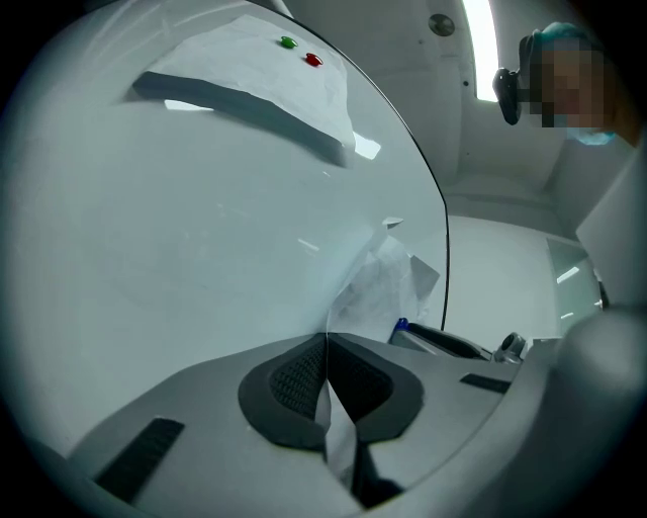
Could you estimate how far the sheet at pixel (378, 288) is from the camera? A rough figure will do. around 14 centimeters
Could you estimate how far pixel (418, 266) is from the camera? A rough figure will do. around 18 centimeters
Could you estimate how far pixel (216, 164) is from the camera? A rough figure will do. around 7 centimeters
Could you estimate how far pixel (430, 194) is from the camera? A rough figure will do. around 33 centimeters
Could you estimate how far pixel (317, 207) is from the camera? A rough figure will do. around 11 centimeters
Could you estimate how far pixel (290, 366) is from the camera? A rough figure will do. around 7 centimeters
